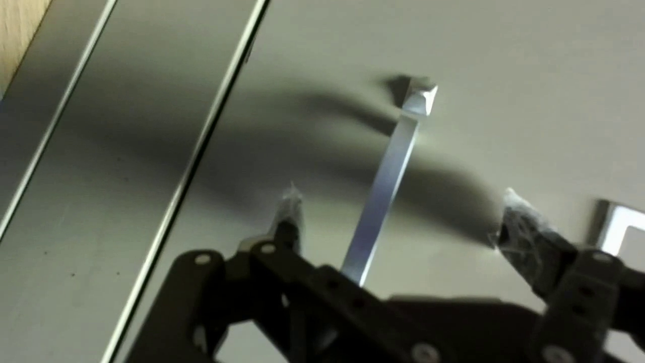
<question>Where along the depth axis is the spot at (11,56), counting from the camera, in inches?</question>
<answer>7.7</answer>
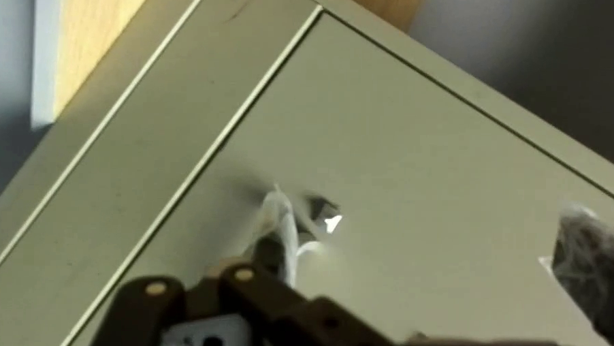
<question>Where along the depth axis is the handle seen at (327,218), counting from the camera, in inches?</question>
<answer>12.2</answer>
